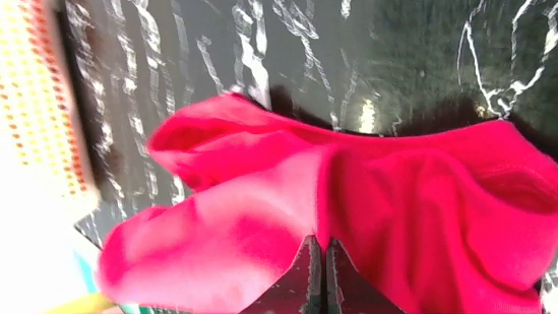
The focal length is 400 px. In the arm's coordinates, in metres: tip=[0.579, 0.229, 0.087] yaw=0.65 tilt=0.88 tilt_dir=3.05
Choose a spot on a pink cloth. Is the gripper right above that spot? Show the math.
Pink cloth: at (427, 210)
Spot straight below the gripper: (363, 227)
Error right in the picture ≈ 0.016 m
Error up in the picture ≈ 0.004 m
Picture right, in the arm's axes = (cos(yaw), sin(yaw)) = (cos(0.65), sin(0.65)) = (0.796, 0.605)
Picture up, in the arm's axes = (-sin(yaw), cos(yaw)) = (-0.605, 0.796)
Move = error right × picture right + error up × picture up = 0.016 × (0.796, 0.605) + 0.004 × (-0.605, 0.796) = (0.010, 0.013) m
Goal = tip + move = (0.579, 0.229) + (0.010, 0.013) = (0.589, 0.242) m
Length of the move = √(0.010² + 0.013²) = 0.016 m
Lined up (within 0.02 m)? 0.016 < 0.02, so yes
